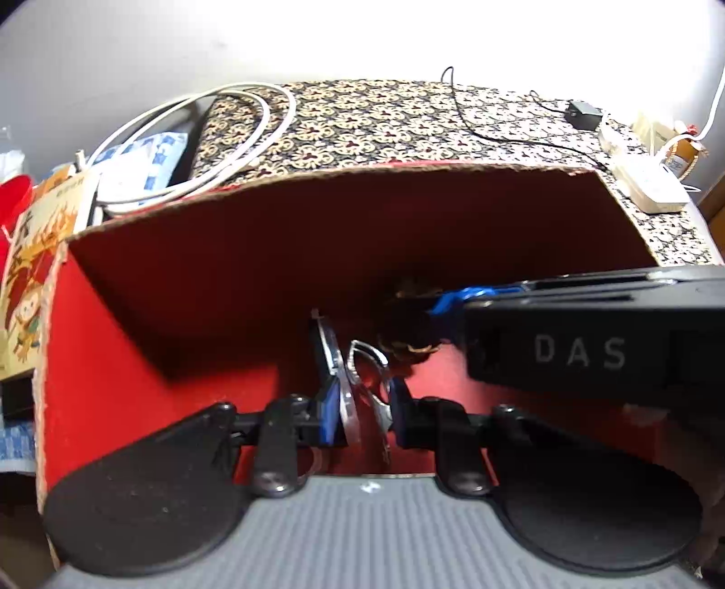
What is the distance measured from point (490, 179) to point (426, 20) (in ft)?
1.266

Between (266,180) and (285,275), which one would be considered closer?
(266,180)

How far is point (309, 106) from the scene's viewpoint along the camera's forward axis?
0.361 m

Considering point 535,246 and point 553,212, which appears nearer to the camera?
point 553,212

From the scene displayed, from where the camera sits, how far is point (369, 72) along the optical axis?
1.342ft

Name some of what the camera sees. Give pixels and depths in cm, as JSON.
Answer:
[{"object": "red cardboard box", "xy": [136, 363], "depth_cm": 15.6}]

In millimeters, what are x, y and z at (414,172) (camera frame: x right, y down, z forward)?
(18, -55, 136)

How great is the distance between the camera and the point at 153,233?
0.117 meters

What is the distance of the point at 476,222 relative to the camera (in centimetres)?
17.5

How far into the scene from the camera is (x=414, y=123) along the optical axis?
36.0cm

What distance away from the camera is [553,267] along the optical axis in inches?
8.42

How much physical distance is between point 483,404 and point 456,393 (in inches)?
0.81

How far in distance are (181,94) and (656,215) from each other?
0.713m

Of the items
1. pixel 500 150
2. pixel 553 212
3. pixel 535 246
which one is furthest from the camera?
pixel 500 150

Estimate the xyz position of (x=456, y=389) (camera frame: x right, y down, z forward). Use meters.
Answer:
(0.055, 0.058, 0.214)

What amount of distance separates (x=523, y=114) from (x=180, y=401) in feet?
1.799

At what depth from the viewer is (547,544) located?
0.131 ft

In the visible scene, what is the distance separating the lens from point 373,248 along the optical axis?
0.172m
